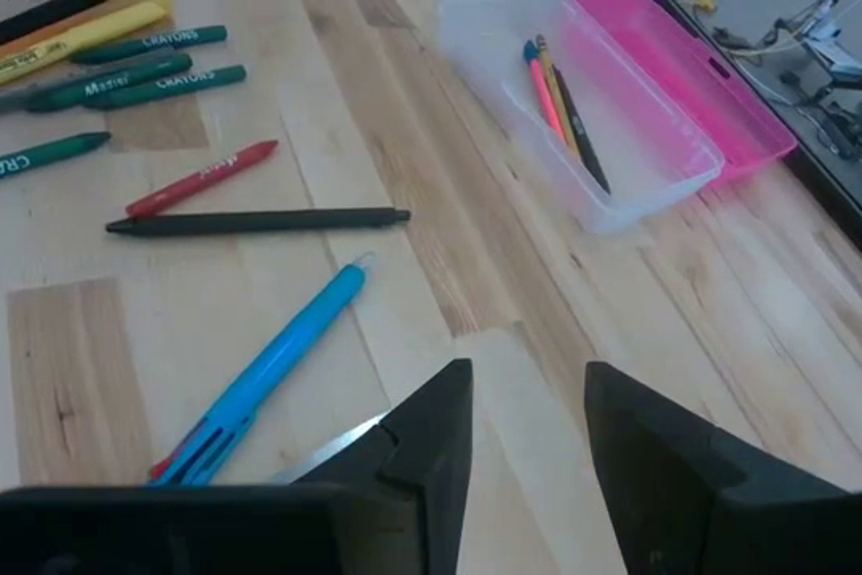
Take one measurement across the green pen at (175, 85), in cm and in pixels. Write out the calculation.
Real size ≈ 8.5 cm
Opposite edges: (85, 105), (244, 71)
Apparent size = √((244 − 85)² + (105 − 71)²) = 163 px
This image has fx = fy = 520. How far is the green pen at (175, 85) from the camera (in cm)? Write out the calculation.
Distance = focal length × real size ÷ apparent size = 520 × 8.5 ÷ 163 = 27.1 cm
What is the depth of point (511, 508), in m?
0.232
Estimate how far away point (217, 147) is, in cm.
28.4
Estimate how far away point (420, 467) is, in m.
0.063
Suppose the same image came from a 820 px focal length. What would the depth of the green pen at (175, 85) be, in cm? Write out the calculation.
Distance = focal length × real size ÷ apparent size = 820 × 8.5 ÷ 163 = 42.8 cm
